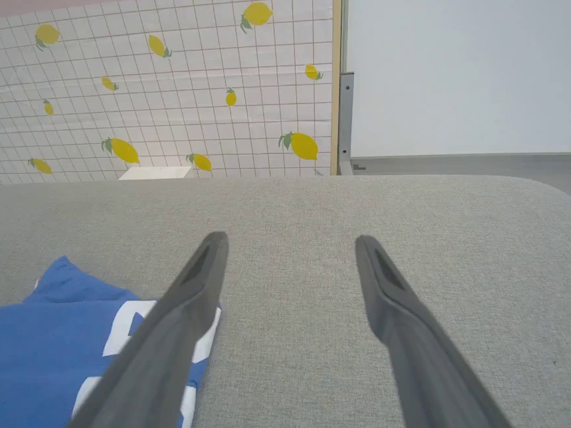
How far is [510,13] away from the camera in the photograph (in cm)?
77.6

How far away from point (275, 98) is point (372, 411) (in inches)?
29.59

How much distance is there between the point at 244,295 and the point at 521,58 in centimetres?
97.5

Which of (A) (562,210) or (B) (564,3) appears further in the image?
(B) (564,3)

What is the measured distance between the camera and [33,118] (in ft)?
3.03

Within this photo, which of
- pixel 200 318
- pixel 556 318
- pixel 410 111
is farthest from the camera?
pixel 410 111

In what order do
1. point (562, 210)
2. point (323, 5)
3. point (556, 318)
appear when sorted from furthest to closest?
1. point (323, 5)
2. point (562, 210)
3. point (556, 318)

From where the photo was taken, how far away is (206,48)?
775 mm

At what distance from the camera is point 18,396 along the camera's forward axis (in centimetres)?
22.0

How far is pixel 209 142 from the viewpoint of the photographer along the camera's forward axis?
36.11 inches

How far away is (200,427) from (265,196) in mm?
271

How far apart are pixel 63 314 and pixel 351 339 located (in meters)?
0.24

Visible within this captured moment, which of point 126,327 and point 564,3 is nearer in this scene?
point 126,327

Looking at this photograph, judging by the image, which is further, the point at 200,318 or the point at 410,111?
the point at 410,111

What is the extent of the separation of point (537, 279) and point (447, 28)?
29.54 inches

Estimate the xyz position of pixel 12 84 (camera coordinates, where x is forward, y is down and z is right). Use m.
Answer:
(0.868, -0.366, -0.773)

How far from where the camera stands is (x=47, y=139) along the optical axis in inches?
37.98

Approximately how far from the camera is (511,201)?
0.41 m

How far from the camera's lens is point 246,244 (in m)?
0.35

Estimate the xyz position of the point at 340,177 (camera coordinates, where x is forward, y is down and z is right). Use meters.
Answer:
(0.471, -0.053, 0.081)

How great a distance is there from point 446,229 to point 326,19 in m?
0.58

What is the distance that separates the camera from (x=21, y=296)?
298mm

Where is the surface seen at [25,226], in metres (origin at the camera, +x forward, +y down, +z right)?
(0.396, 0.016, -0.331)
